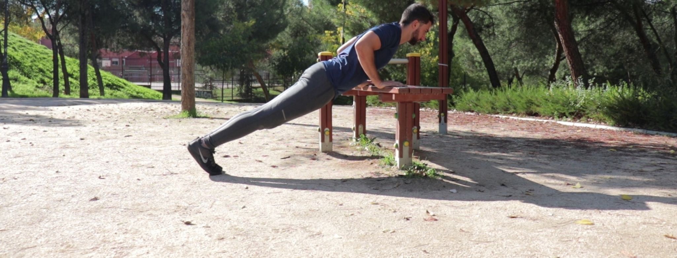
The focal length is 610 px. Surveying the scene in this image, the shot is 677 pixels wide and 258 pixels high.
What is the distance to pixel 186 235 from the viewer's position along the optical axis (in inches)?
133

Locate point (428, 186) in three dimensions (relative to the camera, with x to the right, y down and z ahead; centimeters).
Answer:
(70, 45, 477)

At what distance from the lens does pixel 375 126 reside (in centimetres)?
1082

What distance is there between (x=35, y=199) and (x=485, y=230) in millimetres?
2991

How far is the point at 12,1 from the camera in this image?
29.0 meters

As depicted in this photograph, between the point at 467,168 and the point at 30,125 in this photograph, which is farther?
the point at 30,125

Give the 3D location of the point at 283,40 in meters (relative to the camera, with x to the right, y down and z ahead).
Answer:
(-3.57, -5.73, 39.53)

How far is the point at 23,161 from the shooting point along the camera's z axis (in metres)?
5.80

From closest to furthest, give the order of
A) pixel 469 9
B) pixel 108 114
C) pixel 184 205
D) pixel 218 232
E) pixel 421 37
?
pixel 218 232 < pixel 184 205 < pixel 421 37 < pixel 108 114 < pixel 469 9

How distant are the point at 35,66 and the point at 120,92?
4456 mm

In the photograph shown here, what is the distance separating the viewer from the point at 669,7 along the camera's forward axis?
21188mm

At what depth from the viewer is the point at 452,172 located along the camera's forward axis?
5523 mm

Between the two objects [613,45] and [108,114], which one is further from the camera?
[613,45]

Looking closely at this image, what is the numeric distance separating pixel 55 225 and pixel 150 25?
3016 centimetres

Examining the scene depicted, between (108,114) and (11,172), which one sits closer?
(11,172)

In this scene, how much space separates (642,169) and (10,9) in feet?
98.9

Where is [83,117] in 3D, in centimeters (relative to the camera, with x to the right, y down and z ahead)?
(-469, -21, 1127)

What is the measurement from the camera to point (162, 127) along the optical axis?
9.34m

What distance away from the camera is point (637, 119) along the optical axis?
11078 mm

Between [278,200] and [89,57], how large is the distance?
33467 millimetres

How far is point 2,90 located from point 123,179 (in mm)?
20982

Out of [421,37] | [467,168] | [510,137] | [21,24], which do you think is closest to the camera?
[421,37]

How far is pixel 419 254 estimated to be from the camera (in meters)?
3.09
